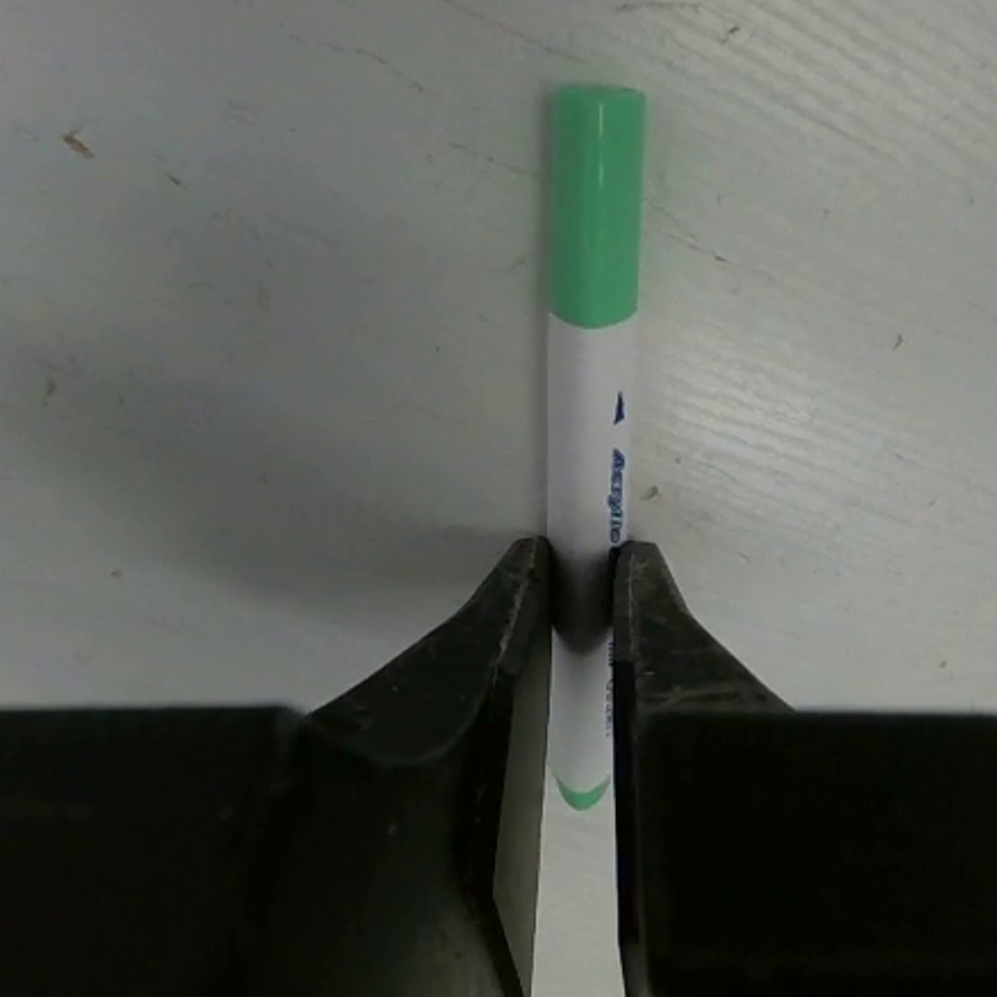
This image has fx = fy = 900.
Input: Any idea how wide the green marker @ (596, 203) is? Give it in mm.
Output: 12 mm
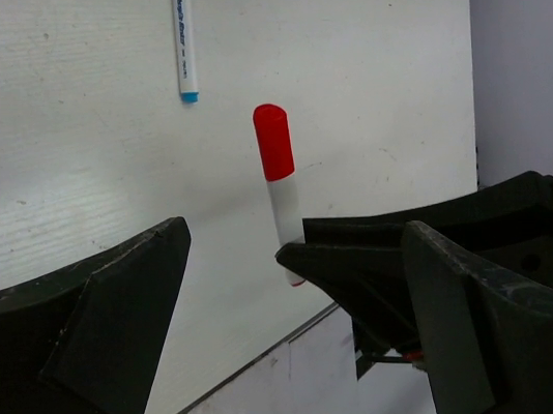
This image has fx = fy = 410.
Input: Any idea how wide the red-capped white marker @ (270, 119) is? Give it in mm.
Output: 11 mm
